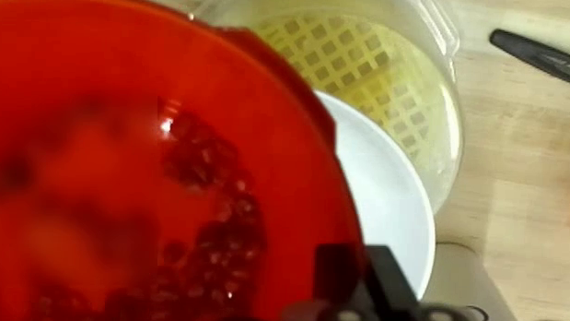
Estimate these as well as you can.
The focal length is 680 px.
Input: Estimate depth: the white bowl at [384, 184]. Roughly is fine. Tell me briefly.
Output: 30 centimeters, roughly.
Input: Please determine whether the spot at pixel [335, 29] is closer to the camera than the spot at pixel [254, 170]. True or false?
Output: false
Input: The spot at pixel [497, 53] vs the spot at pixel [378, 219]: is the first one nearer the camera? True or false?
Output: false
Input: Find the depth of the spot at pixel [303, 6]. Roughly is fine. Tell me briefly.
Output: Approximately 39 centimeters.
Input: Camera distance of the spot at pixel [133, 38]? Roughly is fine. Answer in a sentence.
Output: The camera is 17 centimeters from the spot at pixel [133, 38].
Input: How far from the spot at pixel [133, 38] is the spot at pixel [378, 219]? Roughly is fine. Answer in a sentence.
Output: I get 18 centimeters.
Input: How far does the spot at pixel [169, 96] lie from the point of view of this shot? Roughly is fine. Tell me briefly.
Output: 19 centimeters.
